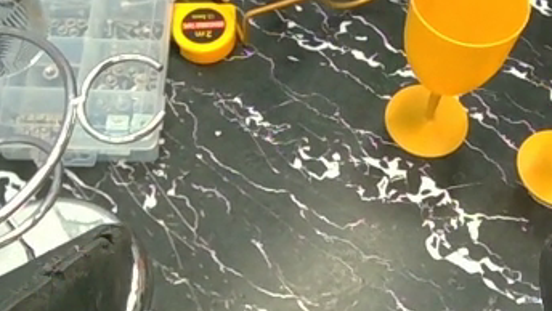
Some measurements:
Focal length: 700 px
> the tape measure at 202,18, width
about 2.3 in
